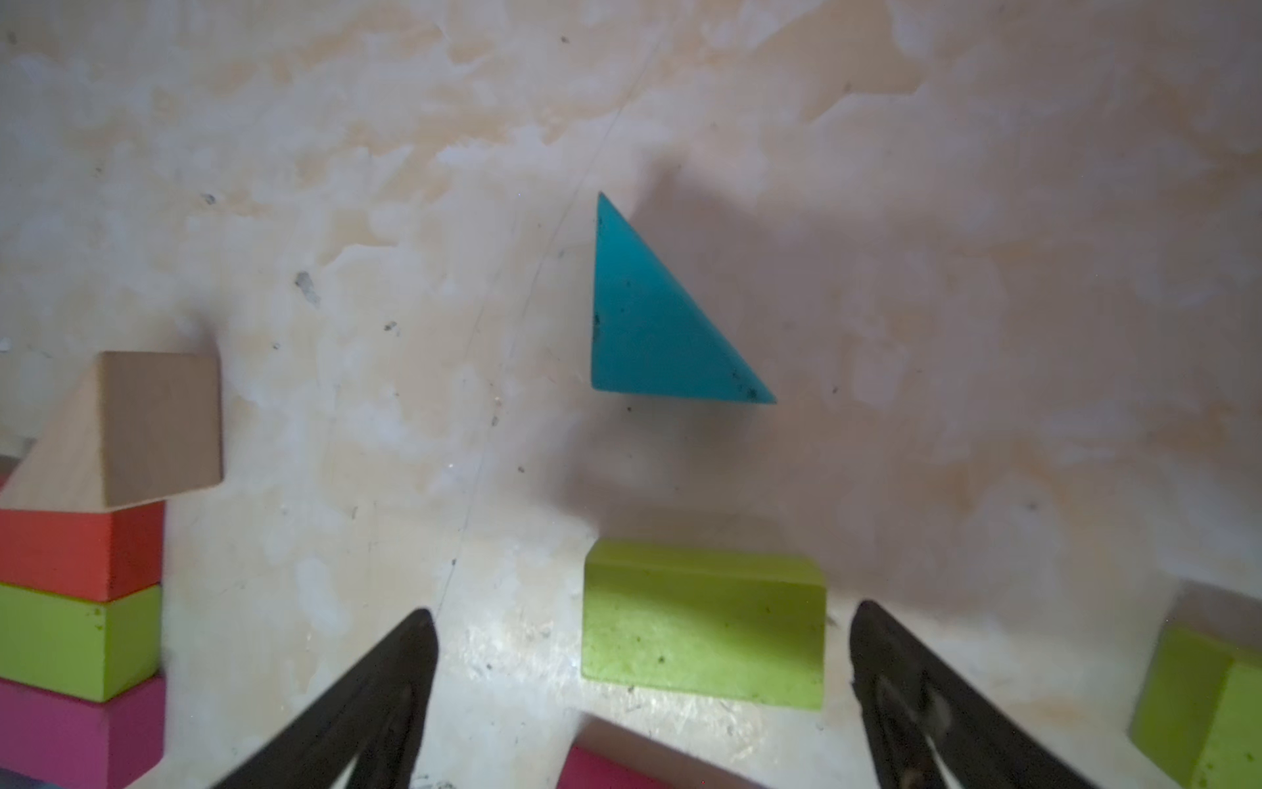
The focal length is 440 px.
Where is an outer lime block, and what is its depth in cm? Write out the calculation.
Location: (707, 622)
Edges: (583, 613), (824, 634)
Size in pixels = sqrt((824 - 583)^2 + (634 - 613)^2) = 242 px
True size ≈ 5.9 cm
Distance = focal length * true size / size in pixels = 440 * 5.9 / 242 = 10.7 cm
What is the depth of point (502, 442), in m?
0.133
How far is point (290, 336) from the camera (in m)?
0.143
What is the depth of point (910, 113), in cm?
11.4
